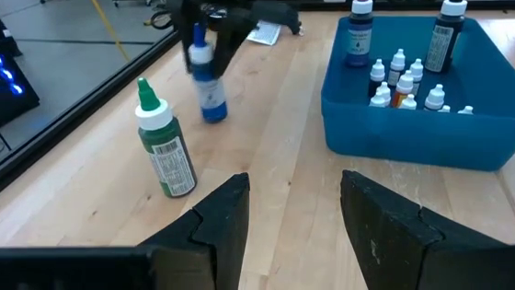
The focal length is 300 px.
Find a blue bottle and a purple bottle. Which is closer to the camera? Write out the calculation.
Blue bottle: at (210, 86), depth ~ 35.2 cm
Purple bottle: at (360, 17), depth ~ 43.4 cm
Depths: 35.2 < 43.4
Closer to the camera: blue bottle
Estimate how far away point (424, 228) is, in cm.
6.4
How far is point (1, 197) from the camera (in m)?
0.32
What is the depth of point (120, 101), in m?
0.46
